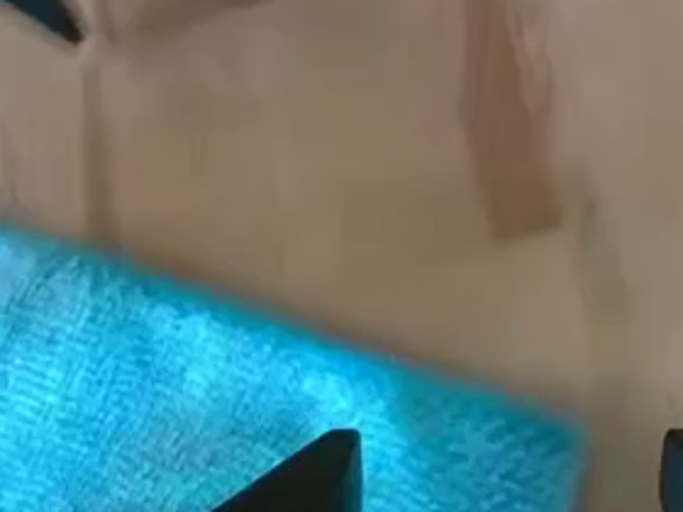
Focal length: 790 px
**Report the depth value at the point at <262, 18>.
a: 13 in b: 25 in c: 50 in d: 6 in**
d

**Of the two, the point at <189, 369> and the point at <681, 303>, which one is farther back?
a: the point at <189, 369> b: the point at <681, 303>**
a

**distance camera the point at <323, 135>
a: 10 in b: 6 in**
b

